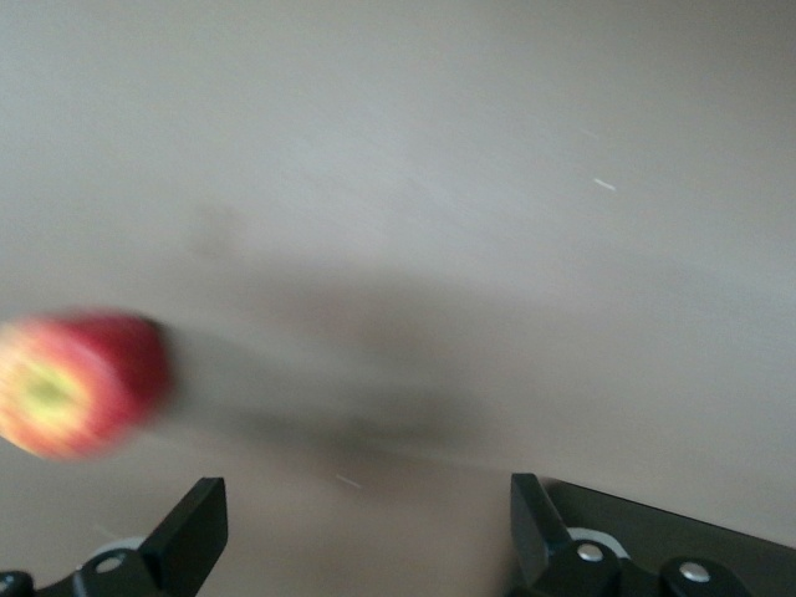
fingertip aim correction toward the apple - 12.9 centimetres to the left, 2.7 centimetres up
